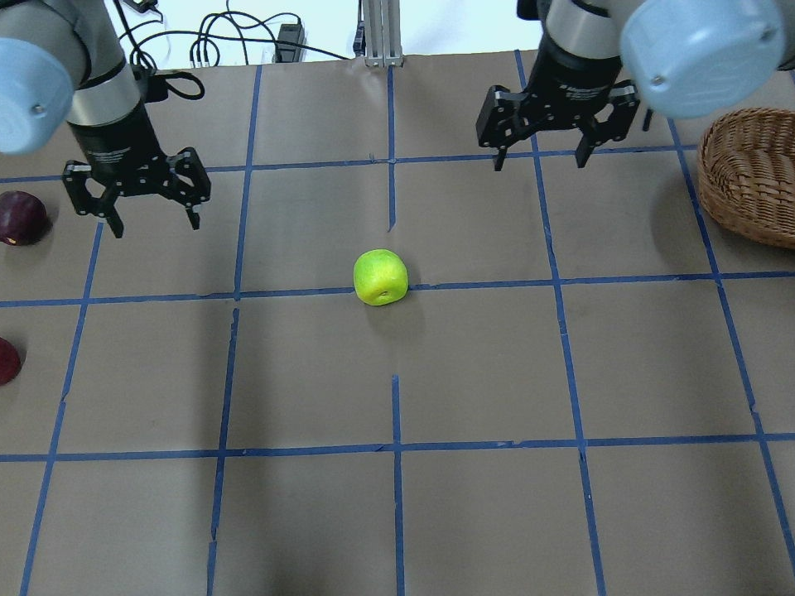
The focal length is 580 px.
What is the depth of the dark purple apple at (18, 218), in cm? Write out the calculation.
True size ≈ 8.2 cm
Edge pixels: (18, 192), (18, 244)
Size in pixels = 244 - 192 = 52 px
Depth = focal length × true size / size in pixels = 580 × 8.2 / 52 = 91.5 cm
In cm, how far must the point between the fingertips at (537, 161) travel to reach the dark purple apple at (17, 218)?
78.7
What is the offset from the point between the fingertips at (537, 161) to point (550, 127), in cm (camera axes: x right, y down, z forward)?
-0.6, -1.8, -6.8
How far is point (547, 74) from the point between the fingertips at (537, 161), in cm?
15.0
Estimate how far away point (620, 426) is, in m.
0.779
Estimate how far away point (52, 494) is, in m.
0.784
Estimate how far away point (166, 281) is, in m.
0.910
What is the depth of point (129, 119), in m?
0.563
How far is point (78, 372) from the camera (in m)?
0.860
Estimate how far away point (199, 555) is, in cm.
74.3
